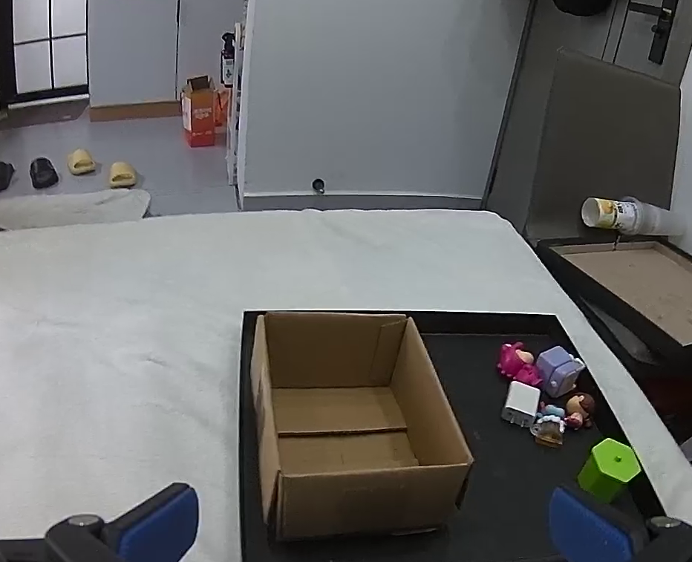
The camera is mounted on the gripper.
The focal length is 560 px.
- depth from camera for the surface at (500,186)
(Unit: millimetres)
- ~1940 millimetres
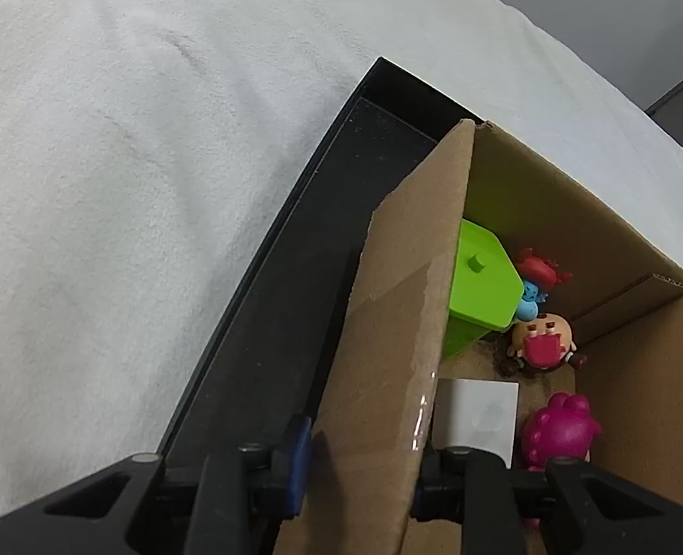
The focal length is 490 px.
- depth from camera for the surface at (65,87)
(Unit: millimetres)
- ~212 millimetres
